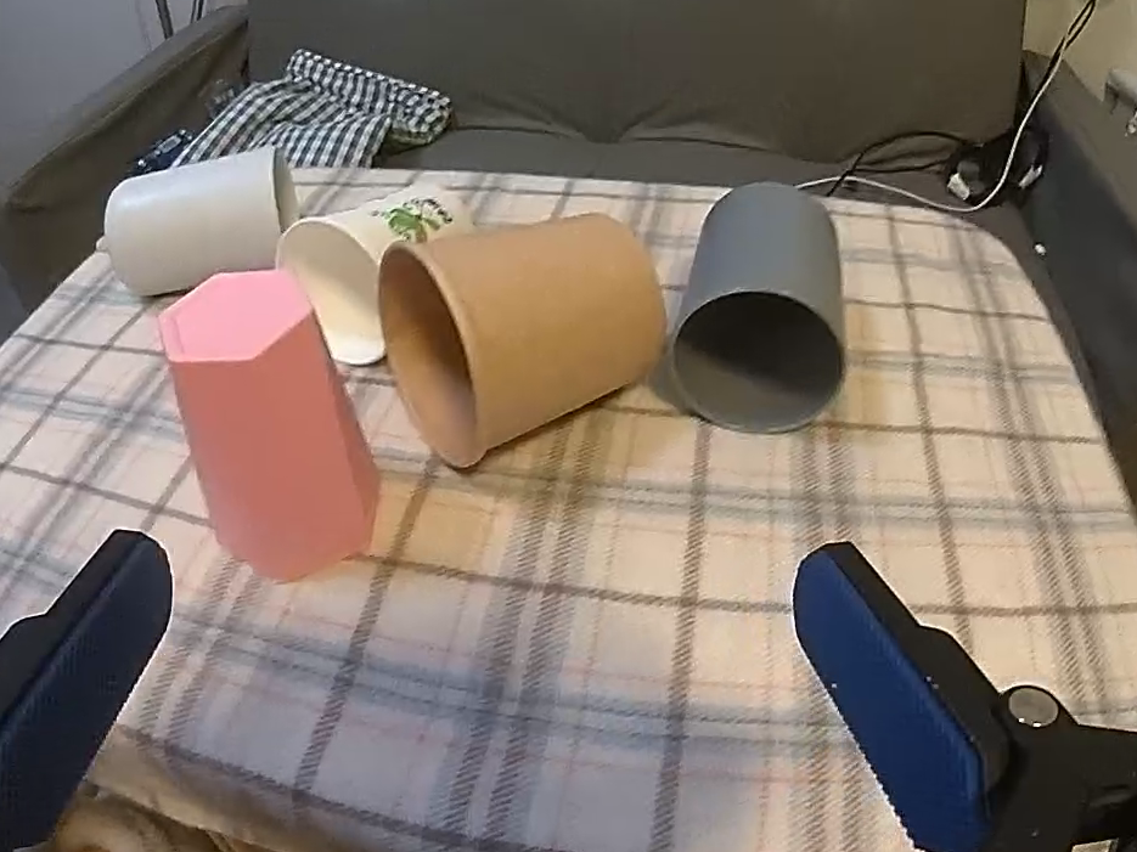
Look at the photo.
true length of the brown paper cup at pixel [510, 327]: 0.117 meters
the brown paper cup at pixel [510, 327] aperture needed: 0.072 meters
the pink hexagonal cup at pixel [280, 453] to the grey cup at pixel [760, 322] dist: 0.227 meters
the checked cloth at pixel [557, 689] z distance from camera: 0.213 meters
depth at the pink hexagonal cup at pixel [280, 453]: 0.226 meters
d(the checked cloth at pixel [557, 689], the brown paper cup at pixel [510, 327]): 0.119 meters
deeper object, the grey cup at pixel [760, 322] vs the brown paper cup at pixel [510, 327]: the grey cup
